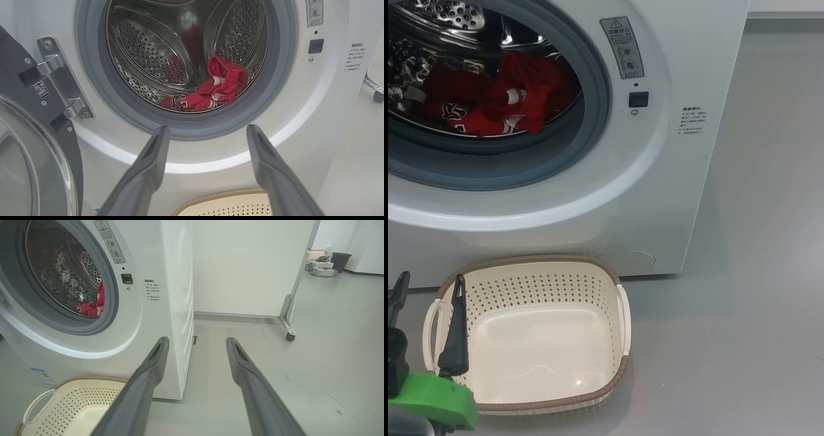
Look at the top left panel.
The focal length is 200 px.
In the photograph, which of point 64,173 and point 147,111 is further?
point 147,111

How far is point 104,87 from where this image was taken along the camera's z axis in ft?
0.990

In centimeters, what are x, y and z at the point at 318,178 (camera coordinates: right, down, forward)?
(28.5, 16.1, 43.6)

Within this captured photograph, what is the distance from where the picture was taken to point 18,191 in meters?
0.212

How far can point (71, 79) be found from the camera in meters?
0.286

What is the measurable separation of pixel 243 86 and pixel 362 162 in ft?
1.763

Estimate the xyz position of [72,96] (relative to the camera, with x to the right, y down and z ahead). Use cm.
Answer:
(-17.7, -1.7, 29.8)

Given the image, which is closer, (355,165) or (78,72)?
(78,72)

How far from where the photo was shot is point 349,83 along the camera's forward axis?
0.295 metres

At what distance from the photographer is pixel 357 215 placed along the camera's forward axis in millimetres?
471

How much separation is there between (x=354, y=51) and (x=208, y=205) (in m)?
0.392

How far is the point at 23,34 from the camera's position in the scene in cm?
24.4

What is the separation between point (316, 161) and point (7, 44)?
52.2cm

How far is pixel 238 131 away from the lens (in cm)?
36.5

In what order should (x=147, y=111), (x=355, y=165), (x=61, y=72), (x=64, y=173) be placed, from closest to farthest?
1. (x=64, y=173)
2. (x=61, y=72)
3. (x=147, y=111)
4. (x=355, y=165)

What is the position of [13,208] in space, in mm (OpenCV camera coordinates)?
(-184, 104, 209)

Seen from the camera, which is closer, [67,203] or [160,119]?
[67,203]

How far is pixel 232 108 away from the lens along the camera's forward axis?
36.8 cm

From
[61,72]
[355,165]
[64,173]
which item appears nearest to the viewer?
[64,173]

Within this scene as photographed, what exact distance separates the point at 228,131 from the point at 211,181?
0.396 feet

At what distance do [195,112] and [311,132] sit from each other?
21.9cm

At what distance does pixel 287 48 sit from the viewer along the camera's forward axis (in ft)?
0.895

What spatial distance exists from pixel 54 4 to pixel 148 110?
202 mm
